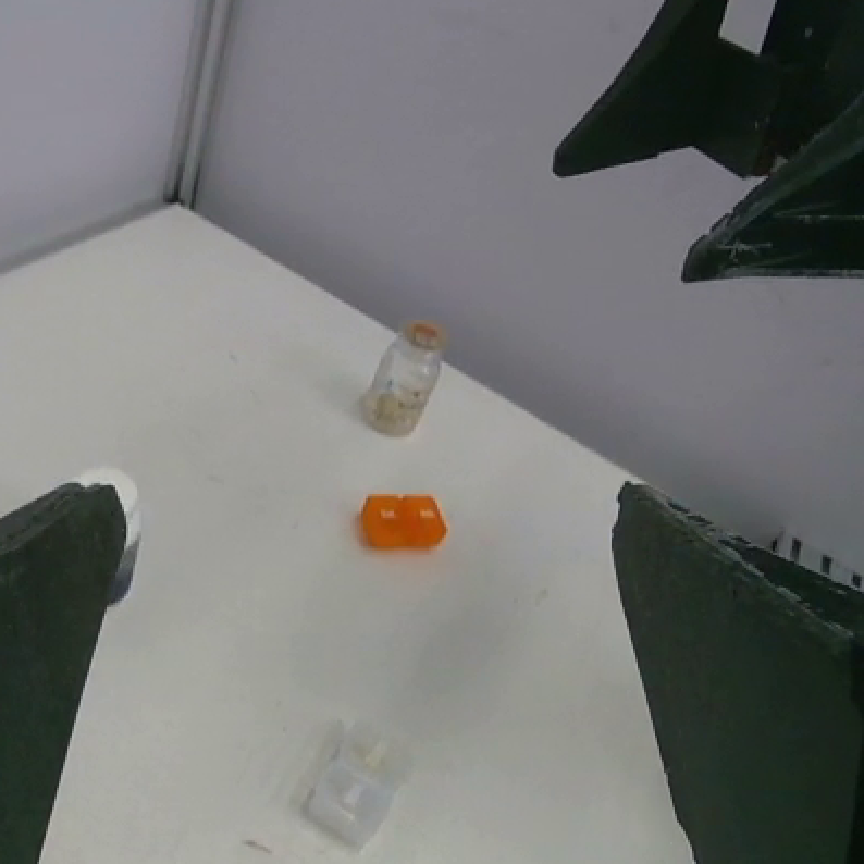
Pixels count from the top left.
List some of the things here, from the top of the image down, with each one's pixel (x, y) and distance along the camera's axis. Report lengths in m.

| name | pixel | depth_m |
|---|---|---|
| glass bottle with cork | [408, 375] | 0.706 |
| orange plastic object | [390, 523] | 0.633 |

